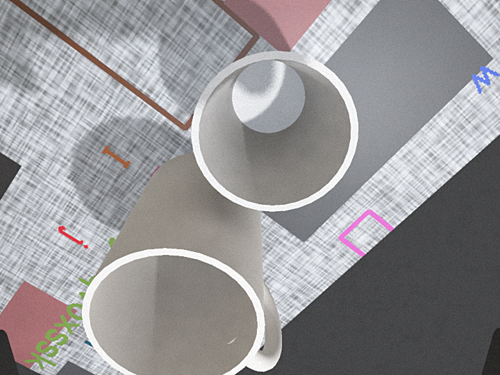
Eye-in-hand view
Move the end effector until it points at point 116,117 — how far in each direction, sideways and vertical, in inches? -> Move the gripper 3.2 inches left and 0.7 inches up.
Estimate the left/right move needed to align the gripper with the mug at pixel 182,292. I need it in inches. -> Something like 1.6 inches left.
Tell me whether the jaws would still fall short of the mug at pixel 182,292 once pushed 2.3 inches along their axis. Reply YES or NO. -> YES
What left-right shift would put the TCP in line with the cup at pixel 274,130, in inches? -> Best guess: 0.6 inches right.
